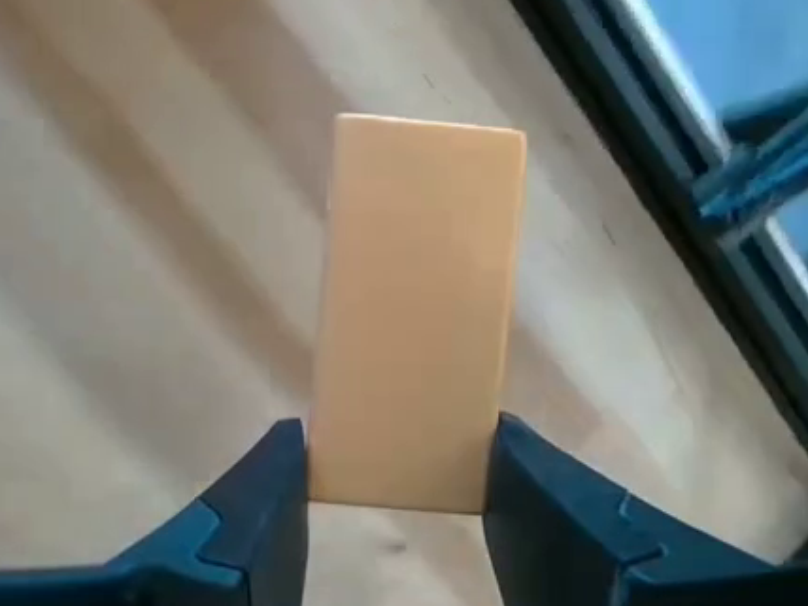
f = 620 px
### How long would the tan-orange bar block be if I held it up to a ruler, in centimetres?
About 5.9 centimetres.

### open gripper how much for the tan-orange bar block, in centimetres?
About 2.9 centimetres.

